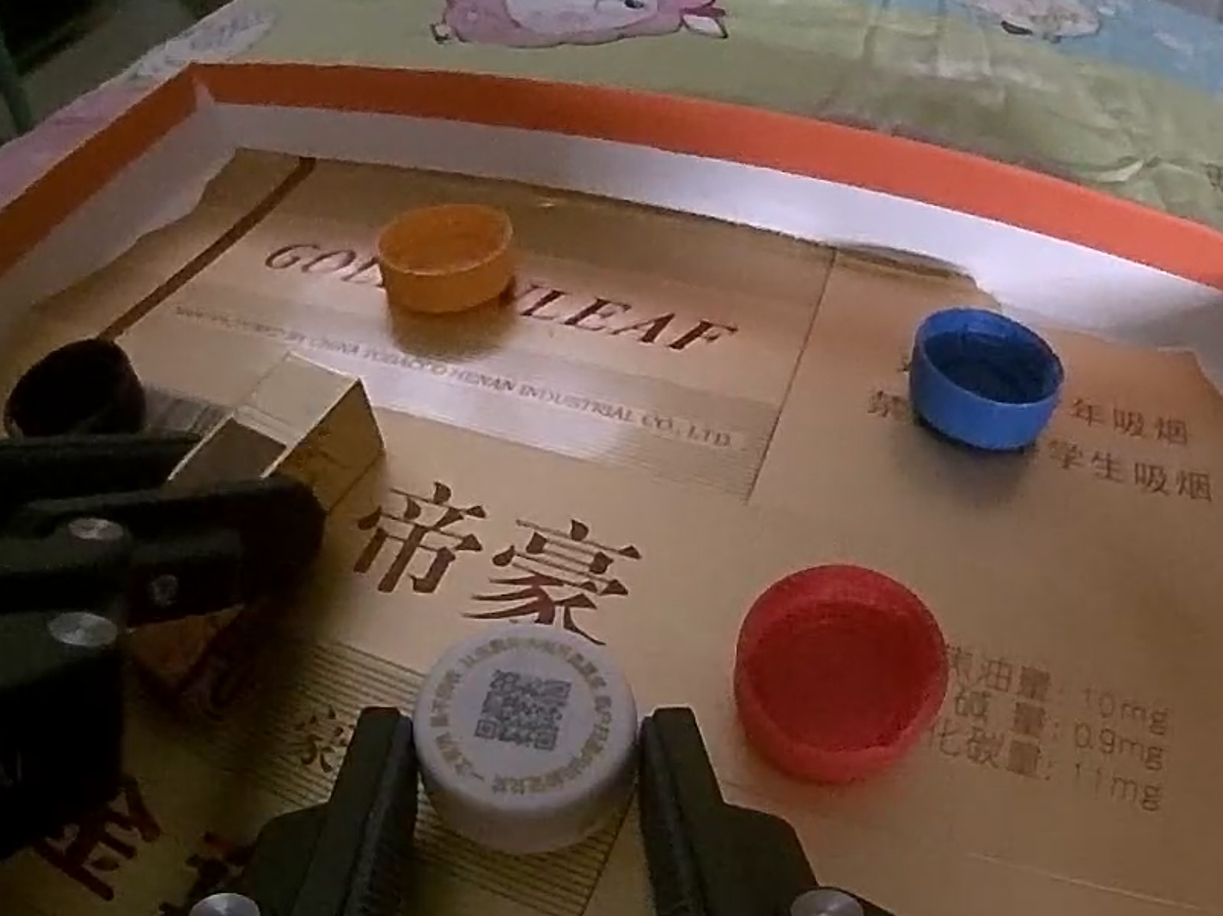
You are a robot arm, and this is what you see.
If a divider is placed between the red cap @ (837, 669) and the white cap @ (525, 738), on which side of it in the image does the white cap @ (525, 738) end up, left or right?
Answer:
left
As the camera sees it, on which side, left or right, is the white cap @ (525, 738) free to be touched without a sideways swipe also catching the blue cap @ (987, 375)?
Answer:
left
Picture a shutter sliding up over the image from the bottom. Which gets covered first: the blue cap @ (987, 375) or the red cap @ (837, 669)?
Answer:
the red cap
